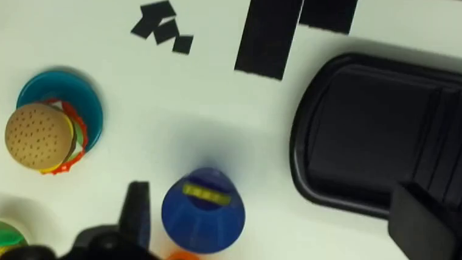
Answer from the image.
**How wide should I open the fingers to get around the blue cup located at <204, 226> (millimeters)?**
78 mm

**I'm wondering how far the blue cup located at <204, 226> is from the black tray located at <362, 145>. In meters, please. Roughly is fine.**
0.18 m

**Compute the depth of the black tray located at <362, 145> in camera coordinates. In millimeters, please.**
455 mm

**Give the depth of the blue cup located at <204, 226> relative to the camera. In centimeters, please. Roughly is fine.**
43 cm

